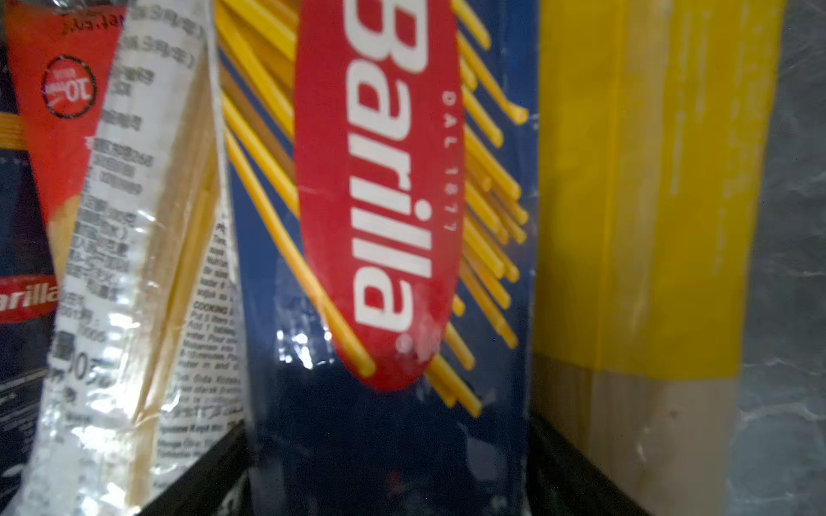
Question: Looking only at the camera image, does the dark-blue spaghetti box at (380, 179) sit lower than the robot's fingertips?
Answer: No.

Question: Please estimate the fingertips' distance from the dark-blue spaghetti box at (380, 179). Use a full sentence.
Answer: The distance from the fingertips to the dark-blue spaghetti box at (380, 179) is 73 mm.

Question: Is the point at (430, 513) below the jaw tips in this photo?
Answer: Yes.

